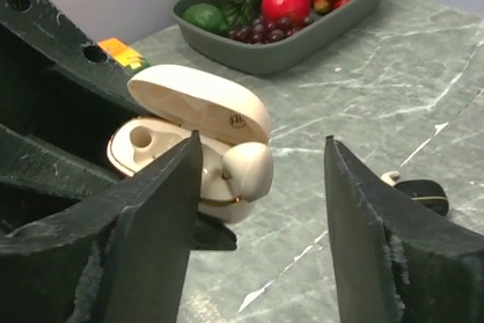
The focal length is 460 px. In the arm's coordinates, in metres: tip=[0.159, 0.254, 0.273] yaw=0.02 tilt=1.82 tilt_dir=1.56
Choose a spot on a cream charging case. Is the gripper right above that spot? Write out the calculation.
Cream charging case: pixel (190, 100)
Spot straight below the gripper: (260, 151)
Gap right in the picture ≈ -0.022 m
Gap up in the picture ≈ 0.011 m
Picture right, in the arm's axes = (cos(yaw), sin(yaw)) = (cos(0.02), sin(0.02)) = (1.000, 0.020)
Picture up, in the arm's axes = (-sin(yaw), cos(yaw)) = (-0.020, 1.000)
Move = gap right * picture right + gap up * picture up = -0.022 * (1.000, 0.020) + 0.011 * (-0.020, 1.000) = (-0.022, 0.011) m
Goal = tip + move = (0.159, 0.254) + (-0.022, 0.011) = (0.137, 0.265) m
Length of the move = sqrt((-0.022)^2 + 0.011^2) = 0.025 m
Lined up (within 0.02 m)? 0.025 >= 0.02, so no
